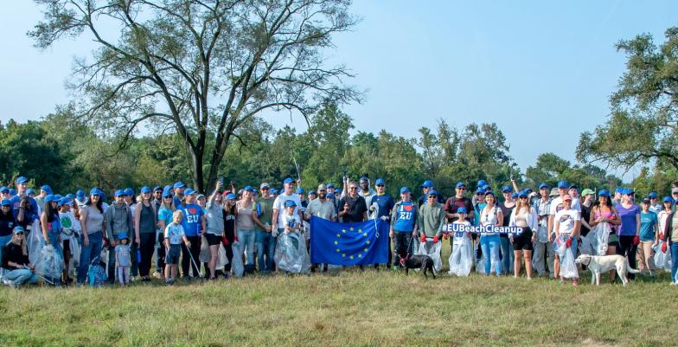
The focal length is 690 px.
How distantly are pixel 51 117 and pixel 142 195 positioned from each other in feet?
43.7

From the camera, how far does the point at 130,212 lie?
12.8 meters

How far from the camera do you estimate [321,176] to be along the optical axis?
188 ft

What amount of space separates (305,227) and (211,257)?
252 centimetres

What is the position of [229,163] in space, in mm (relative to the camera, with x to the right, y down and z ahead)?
(-9117, -793, 57438)

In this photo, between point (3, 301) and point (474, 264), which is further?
point (474, 264)

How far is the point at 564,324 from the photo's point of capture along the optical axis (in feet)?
29.9

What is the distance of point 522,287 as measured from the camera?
11609 millimetres

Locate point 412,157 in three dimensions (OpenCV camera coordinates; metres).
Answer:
(6.54, -1.45, 60.97)

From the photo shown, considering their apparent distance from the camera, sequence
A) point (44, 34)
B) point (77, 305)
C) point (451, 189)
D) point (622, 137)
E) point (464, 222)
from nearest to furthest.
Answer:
point (77, 305)
point (464, 222)
point (44, 34)
point (622, 137)
point (451, 189)

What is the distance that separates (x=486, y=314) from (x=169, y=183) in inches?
1741

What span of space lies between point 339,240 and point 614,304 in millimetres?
5720

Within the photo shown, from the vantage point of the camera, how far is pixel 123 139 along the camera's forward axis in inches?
960

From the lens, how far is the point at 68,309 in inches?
401

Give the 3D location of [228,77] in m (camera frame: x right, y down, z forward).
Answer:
(-3.97, -3.45, 24.80)

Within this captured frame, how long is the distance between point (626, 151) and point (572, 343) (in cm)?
2813

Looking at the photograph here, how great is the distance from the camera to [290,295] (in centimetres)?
1117

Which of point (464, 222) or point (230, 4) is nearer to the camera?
point (464, 222)

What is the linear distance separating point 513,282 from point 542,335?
134 inches

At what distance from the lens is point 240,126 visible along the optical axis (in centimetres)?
2491

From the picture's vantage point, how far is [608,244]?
12.8 meters

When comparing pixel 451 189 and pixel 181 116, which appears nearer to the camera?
pixel 181 116

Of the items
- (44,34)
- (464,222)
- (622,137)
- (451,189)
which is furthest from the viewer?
(451,189)
